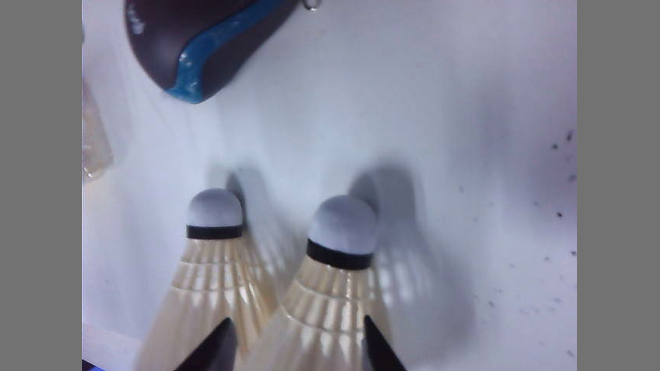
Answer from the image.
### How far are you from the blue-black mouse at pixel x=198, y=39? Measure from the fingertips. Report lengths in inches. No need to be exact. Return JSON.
{"estimate_in": 4}

